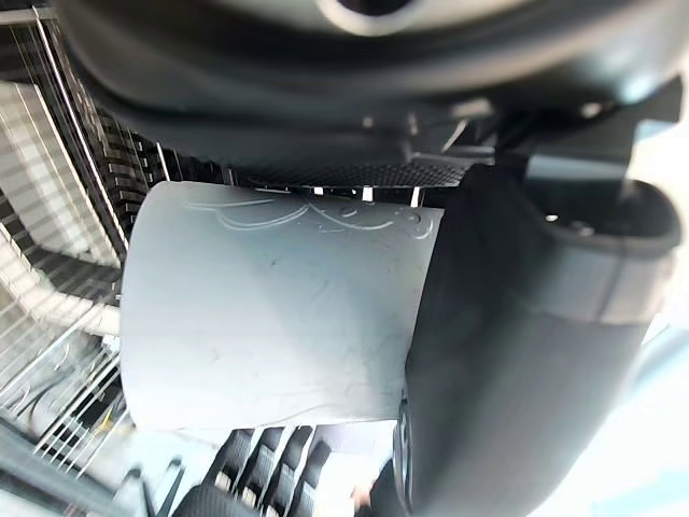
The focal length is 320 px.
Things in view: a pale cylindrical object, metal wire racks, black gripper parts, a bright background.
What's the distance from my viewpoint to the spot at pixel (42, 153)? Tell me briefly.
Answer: Roughly 432 mm from the viewpoint.
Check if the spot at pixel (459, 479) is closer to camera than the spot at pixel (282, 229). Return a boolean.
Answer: true
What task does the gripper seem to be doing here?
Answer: It seems to be loading or unloading a dish rack, handling a pale cup-like object.
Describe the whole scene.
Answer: A pale grey or white cylinder with raised curvy lines on its side sits in the middle of the view, close to dark gripper parts. Metal wire racks, like those in a dishwasher, are on the left, and the right side is very bright and washed out.
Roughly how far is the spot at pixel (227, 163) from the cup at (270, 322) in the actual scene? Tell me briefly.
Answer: The distance is about 36 mm.
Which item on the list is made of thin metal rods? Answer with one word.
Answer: Racks
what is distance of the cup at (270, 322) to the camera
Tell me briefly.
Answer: The depth is 75 mm.
